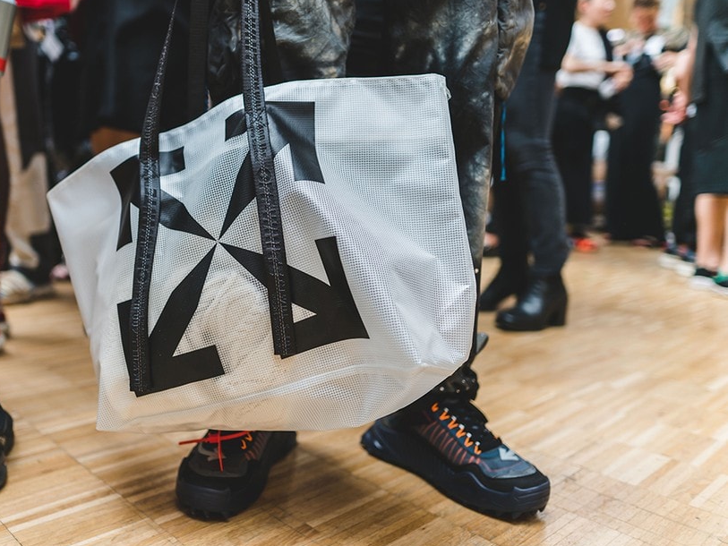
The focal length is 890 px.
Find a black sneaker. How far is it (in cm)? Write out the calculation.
Pixel: (459, 457)
Opposite edges: (380, 420), (547, 502)
Span in the image = √((547 - 380)² + (502 - 420)²) = 186 px
Actual span ≈ 25.9 cm
Depth = focal length × actual span / span in the image = 890 × 25.9 / 186 = 123.9 cm
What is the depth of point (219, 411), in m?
1.088
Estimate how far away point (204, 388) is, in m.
1.082
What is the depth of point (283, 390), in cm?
105.9
